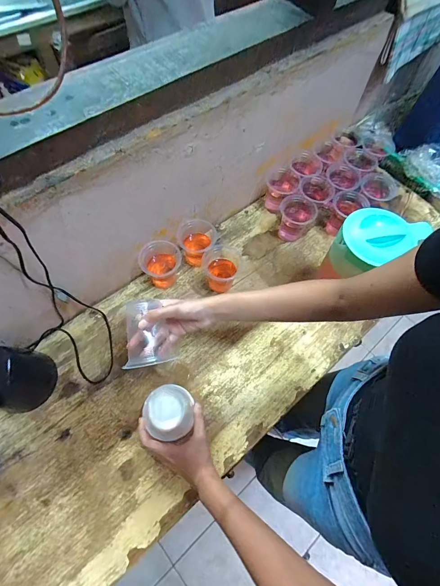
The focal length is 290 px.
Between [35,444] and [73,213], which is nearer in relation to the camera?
[73,213]

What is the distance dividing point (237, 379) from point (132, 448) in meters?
0.235

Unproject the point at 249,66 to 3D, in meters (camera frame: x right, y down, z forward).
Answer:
(0.050, -0.380, 0.489)

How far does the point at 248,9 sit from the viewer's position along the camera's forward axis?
1.664ft

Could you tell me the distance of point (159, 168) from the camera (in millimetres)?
500

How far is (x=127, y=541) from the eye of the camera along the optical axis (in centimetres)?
48.8

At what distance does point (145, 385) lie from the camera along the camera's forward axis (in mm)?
598

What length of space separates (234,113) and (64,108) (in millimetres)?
276

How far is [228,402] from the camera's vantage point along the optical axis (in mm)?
589

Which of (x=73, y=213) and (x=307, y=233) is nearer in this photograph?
(x=73, y=213)

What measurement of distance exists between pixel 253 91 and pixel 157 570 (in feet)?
4.764

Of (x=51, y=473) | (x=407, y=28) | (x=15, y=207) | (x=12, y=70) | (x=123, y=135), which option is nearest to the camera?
(x=15, y=207)

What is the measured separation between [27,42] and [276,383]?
1473 mm

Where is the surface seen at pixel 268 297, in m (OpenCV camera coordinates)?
(0.077, 0.007, 0.461)

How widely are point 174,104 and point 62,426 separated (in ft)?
1.968

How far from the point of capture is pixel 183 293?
27.18 inches

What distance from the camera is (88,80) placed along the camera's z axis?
401 millimetres

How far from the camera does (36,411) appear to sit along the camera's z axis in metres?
0.569

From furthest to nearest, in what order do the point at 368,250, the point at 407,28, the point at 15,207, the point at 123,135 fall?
the point at 407,28
the point at 368,250
the point at 123,135
the point at 15,207

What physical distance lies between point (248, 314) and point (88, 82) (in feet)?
1.309

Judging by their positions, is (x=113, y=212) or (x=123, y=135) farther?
(x=113, y=212)

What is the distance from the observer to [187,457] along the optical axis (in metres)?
0.470

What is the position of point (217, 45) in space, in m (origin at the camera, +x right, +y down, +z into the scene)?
(-0.005, -0.386, 0.456)
